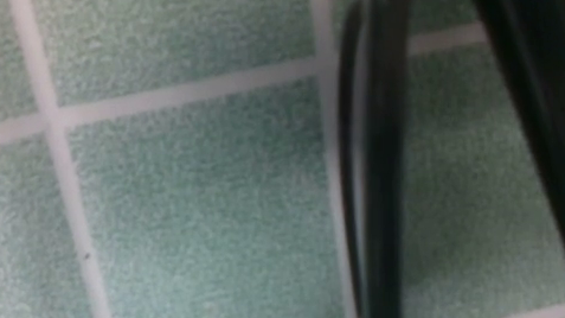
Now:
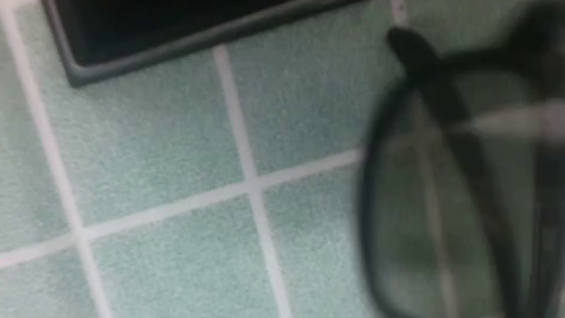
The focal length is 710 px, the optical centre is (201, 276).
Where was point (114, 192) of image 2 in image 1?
[109, 55]
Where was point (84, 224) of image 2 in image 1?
[60, 103]
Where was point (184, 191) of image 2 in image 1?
[218, 64]
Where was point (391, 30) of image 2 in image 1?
out of view
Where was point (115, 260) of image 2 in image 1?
[104, 163]
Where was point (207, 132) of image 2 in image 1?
out of view
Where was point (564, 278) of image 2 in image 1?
out of view
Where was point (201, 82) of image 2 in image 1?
out of view
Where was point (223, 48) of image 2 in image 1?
out of view
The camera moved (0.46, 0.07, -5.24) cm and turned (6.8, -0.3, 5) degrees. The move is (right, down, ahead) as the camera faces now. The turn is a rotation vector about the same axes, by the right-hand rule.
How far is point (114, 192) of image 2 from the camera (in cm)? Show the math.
Match in image 1: (109, 55)
Lens distortion: small
Corrected for the turn = (109, 55) rotated by (-6.8, 0.3, -5) degrees = (101, 153)
Disparity in y = 153 - 192 = -39 px
Pixels from centre = 153 - 276 = -123 px
Depth = (focal length * move down - pixels from centre * move ahead) / disparity = (710 * 0.07 - (-123) * (-5.24)) / (-39) = (49.7 - 644.52) / (-39) = -594.82 / (-39) = 15.3 cm
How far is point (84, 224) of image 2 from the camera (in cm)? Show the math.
Match in image 1: (60, 103)
Lens distortion: small
Corrected for the turn = (60, 103) rotated by (-6.8, 0.3, -5) degrees = (56, 203)
Disparity in x = 56 - 84 = -28 px
Pixels from centre = 56 - 201 = -145 px
Depth = (focal length * move right - pixels from centre * move ahead) / disparity = (710 * 0.46 - (-145) * (-5.24)) / (-28) = (326.6 - 759.8) / (-28) = -433.2 / (-28) = 15.5 cm
